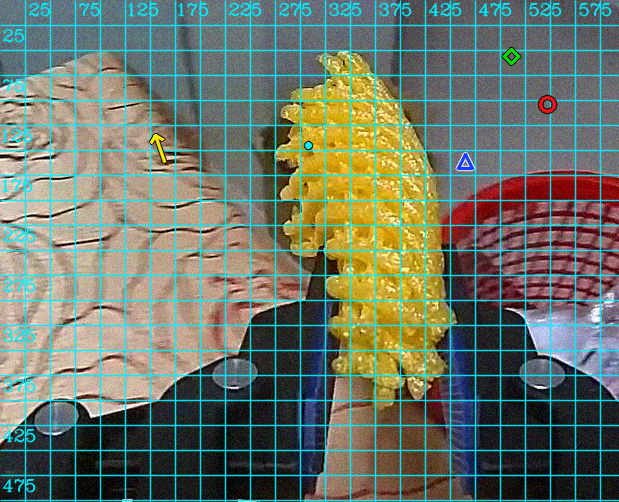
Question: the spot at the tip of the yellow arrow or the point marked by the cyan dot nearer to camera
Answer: point marked by the cyan dot

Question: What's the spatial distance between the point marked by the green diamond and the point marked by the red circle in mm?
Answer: 258

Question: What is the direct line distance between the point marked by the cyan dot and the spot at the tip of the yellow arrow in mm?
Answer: 239

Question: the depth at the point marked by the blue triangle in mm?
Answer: 1329

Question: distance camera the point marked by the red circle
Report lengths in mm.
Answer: 1465

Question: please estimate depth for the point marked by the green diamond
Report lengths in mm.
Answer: 1629

